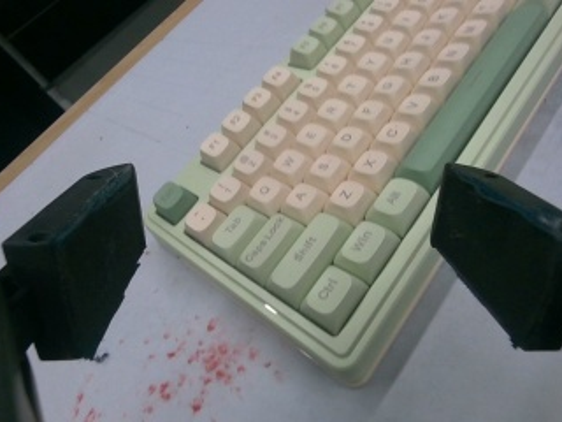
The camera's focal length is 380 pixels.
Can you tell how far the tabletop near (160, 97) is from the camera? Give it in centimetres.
35.3 centimetres
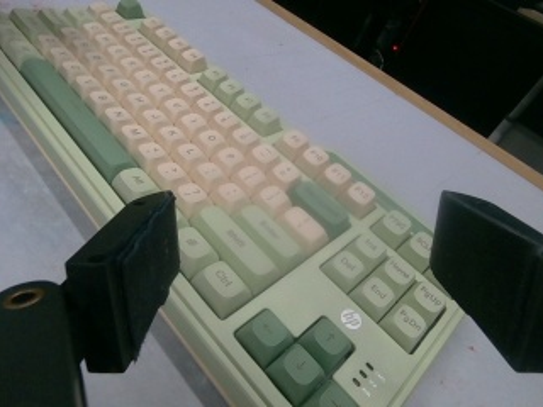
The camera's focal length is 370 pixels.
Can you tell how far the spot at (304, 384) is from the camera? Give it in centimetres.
13.9 centimetres
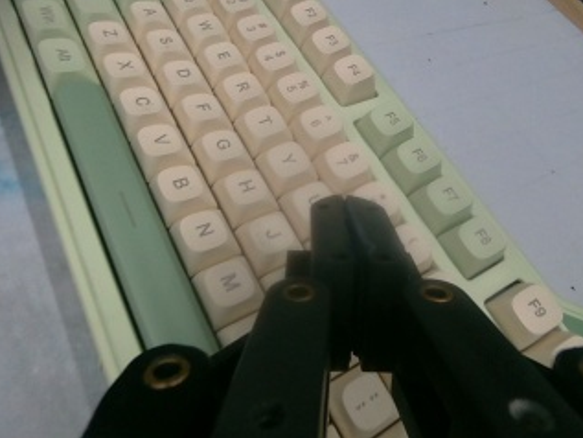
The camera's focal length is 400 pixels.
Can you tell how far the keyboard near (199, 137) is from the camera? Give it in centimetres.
14.5 centimetres
